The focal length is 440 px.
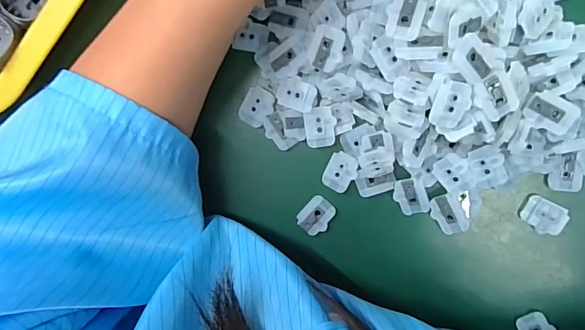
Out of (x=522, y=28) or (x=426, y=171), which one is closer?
(x=522, y=28)

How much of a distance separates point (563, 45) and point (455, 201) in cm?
8.9

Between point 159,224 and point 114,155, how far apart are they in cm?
4.8

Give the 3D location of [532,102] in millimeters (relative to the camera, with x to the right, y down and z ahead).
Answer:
(115, -30, 208)

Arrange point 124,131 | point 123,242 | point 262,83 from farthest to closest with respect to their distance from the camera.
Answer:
point 262,83 > point 123,242 > point 124,131

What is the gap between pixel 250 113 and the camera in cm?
24.8

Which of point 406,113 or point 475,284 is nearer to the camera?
point 406,113

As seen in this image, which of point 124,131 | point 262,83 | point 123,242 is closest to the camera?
point 124,131

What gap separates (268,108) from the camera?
9.73 inches

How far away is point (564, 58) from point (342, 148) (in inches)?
4.51

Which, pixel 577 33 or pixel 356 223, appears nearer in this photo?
pixel 577 33

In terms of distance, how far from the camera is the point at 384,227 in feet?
0.837

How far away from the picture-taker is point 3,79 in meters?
0.237

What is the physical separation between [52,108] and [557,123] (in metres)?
0.236

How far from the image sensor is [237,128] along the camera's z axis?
0.832ft

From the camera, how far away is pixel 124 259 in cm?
21.8

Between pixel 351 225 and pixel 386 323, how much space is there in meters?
0.066

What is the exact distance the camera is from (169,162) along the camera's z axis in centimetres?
21.0

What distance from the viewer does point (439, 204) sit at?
23.6cm

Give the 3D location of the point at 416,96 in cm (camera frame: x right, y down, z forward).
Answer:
(5.8, -3.2, 20.3)

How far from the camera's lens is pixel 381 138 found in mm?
226

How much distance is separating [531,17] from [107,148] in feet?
0.652

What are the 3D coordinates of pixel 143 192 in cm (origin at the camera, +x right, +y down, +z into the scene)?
(-7.1, 1.3, 20.7)
